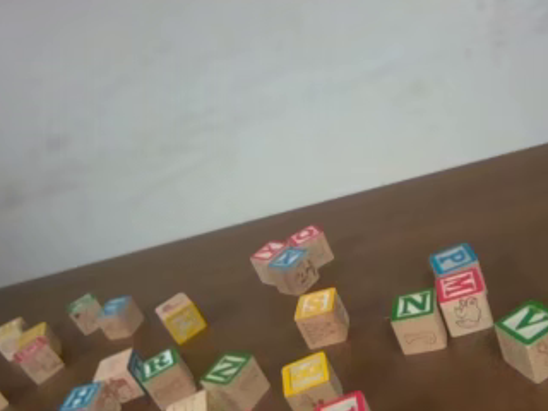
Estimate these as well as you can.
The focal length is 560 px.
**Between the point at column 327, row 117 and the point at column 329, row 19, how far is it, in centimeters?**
About 10.2cm apart.

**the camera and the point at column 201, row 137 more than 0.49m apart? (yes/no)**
yes

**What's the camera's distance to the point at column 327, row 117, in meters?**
Estimated at 0.620m.

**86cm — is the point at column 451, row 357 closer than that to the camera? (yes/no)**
yes

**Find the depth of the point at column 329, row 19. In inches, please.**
About 22.5in from the camera.

